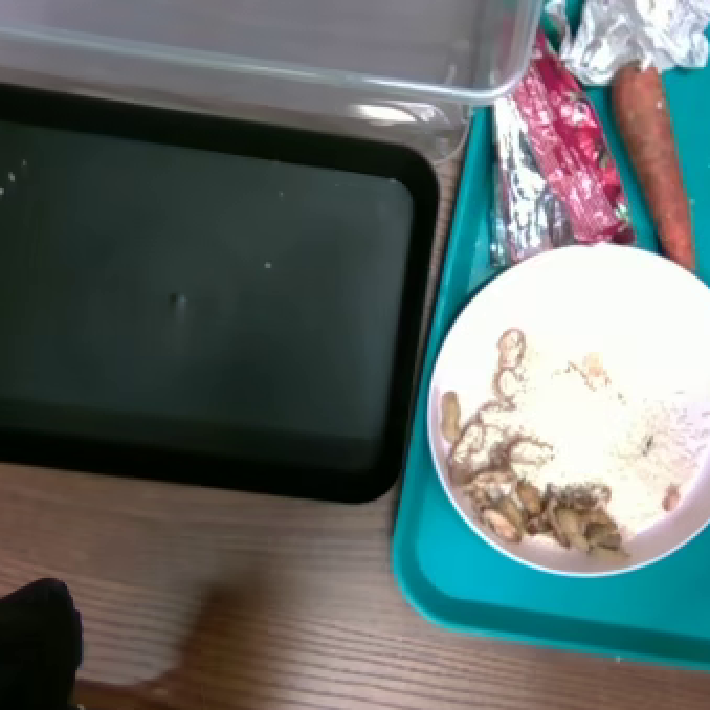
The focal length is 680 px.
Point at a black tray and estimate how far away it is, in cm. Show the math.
Position in the image: (158, 262)
Edges: (127, 473), (170, 111)
Span in the image = sqrt((170 - 127)^2 + (473 - 111)^2) = 365 px
Real span ≈ 19.8 cm
Depth = focal length * real span / span in the image = 680 * 19.8 / 365 = 36.9 cm
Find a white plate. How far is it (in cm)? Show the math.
Position in the image: (604, 300)
Edges: (591, 248), (591, 574)
Span in the image = 574 - 248 = 326 px
Real span ≈ 18.4 cm
Depth = focal length * real span / span in the image = 680 * 18.4 / 326 = 38.4 cm
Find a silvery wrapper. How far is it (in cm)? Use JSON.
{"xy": [646, 32], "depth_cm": 34.9}
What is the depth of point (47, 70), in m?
0.325
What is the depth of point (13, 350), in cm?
37.6
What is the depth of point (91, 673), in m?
0.396
